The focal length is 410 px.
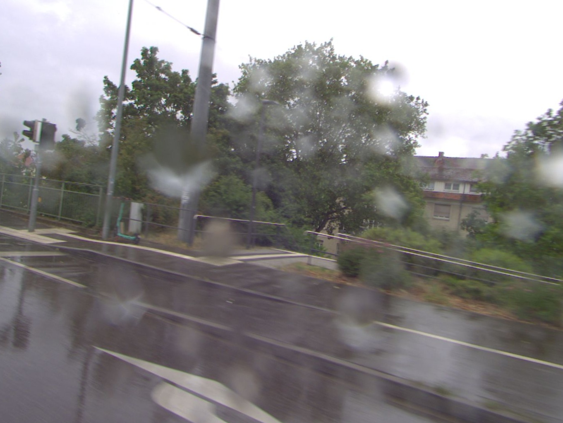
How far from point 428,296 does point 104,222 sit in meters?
9.38

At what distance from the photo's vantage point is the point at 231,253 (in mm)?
11239

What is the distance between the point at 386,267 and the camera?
830cm

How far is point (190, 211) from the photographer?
35.5 ft

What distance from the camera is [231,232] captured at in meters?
13.8

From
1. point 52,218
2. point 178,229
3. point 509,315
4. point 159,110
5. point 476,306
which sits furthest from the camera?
point 159,110

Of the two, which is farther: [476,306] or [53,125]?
[53,125]

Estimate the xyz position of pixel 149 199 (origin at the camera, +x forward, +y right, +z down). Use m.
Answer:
(12.35, -4.06, -0.35)

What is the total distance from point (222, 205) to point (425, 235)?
6972 mm

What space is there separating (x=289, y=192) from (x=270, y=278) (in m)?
17.2

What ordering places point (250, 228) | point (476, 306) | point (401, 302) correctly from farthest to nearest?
1. point (250, 228)
2. point (401, 302)
3. point (476, 306)

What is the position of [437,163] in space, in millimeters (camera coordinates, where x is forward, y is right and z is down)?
(54921, 20501, -6093)

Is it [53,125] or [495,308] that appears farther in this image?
[53,125]

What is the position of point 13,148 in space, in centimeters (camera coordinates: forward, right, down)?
(1789, -1207, -275)

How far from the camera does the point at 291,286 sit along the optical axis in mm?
7858

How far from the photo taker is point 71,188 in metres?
15.2

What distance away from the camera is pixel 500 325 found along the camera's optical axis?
24.3 ft

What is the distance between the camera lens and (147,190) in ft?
43.9

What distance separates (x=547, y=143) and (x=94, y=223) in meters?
14.6

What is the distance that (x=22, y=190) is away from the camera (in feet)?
49.6

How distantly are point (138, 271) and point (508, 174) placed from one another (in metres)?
13.0

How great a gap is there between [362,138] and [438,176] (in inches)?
775

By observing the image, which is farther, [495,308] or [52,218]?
[52,218]
